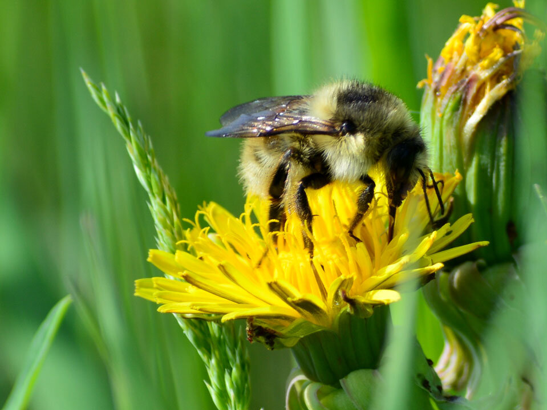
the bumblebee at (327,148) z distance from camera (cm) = 9.0
